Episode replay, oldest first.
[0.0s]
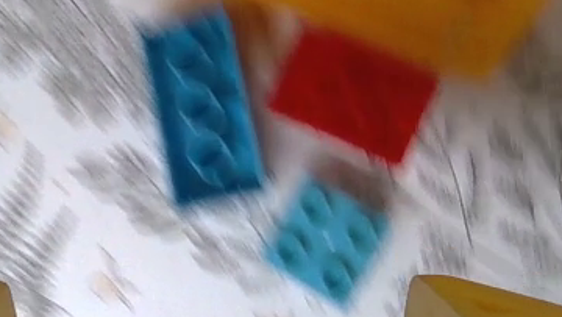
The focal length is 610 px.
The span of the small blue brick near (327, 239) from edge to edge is 3.1 centimeters.
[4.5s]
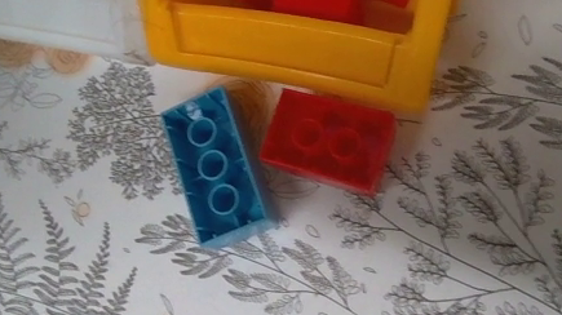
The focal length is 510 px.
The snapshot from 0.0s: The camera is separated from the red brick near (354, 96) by 19.5 centimeters.
